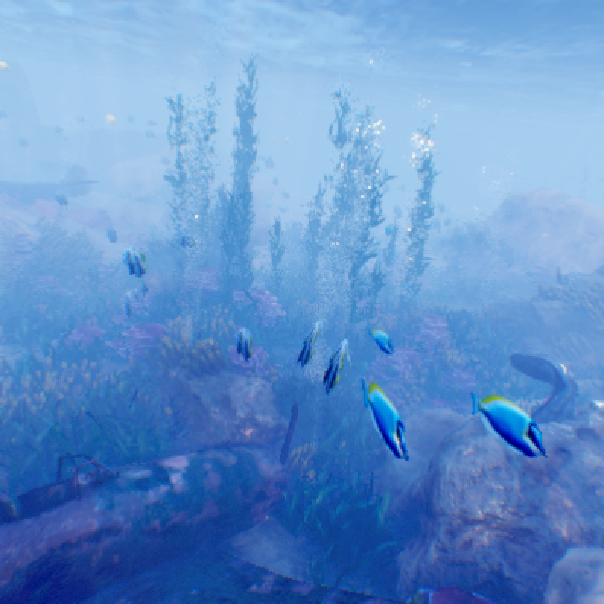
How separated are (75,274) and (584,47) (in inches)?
1037

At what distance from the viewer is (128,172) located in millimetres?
38400

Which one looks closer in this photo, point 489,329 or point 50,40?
point 489,329

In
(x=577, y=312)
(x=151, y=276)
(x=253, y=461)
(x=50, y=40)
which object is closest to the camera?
(x=253, y=461)

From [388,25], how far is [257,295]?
16.0 metres

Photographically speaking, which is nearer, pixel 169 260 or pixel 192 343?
pixel 192 343

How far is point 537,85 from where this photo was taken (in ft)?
113

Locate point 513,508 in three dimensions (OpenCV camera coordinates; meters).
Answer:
(3.21, 3.12, 7.58)

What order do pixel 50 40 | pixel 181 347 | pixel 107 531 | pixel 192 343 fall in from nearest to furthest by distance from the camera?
pixel 107 531
pixel 181 347
pixel 192 343
pixel 50 40

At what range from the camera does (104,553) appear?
654 cm

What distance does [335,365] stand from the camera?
544 cm

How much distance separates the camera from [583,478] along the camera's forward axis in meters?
8.30

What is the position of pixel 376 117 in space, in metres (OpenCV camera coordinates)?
(11.34, -28.24, 72.70)

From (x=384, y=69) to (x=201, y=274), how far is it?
84.2 ft

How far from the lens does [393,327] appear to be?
17173 mm

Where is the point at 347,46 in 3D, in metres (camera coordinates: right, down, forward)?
(2.72, -15.38, 28.34)

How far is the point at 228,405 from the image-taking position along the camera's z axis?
35.4ft

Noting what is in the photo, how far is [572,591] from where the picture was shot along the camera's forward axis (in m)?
5.81

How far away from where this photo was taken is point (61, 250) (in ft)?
66.3

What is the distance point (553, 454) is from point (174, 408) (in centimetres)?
772

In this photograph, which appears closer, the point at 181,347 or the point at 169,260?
the point at 181,347

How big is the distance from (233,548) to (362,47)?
2835 cm

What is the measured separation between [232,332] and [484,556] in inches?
354
